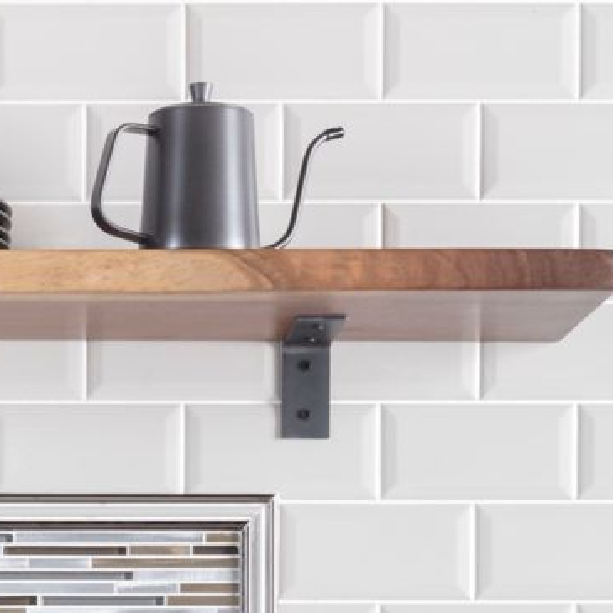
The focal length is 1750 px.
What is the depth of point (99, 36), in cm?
171.3
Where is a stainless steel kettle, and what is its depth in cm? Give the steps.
Position in the image: (199, 177)
Opposite edges: (91, 197), (343, 133)
Span in pixels = √((343 - 91)² + (197 - 133)²) = 260 px
True span ≈ 22.5 cm
Depth = focal length × true span / span in pixels = 1750 × 22.5 / 260 = 151.4 cm
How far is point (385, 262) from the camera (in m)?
1.418
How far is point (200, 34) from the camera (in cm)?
171.3
